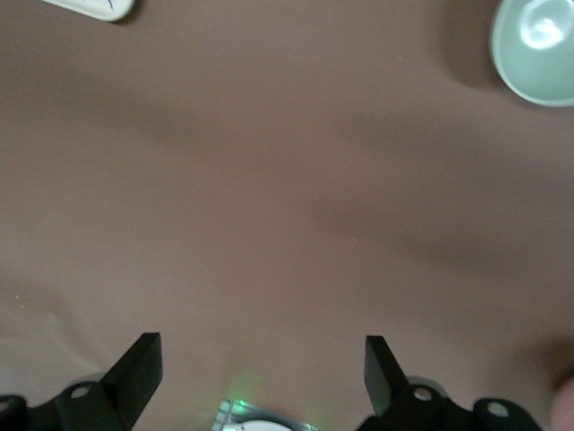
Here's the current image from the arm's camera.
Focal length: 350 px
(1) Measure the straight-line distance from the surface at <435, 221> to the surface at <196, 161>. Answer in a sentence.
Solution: The distance is about 29.3 cm.
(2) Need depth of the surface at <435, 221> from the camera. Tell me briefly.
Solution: Around 41.0 cm.
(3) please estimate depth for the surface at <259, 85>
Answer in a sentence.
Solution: It's roughly 36.4 cm from the lens.
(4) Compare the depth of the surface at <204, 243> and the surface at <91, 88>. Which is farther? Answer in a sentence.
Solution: The more distant is the surface at <204, 243>.
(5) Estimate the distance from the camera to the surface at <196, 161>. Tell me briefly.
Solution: Maybe 41.6 cm.
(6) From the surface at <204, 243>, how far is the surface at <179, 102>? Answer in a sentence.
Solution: They're about 18.6 cm apart.
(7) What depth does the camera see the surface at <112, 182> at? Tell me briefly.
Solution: Roughly 44.8 cm.
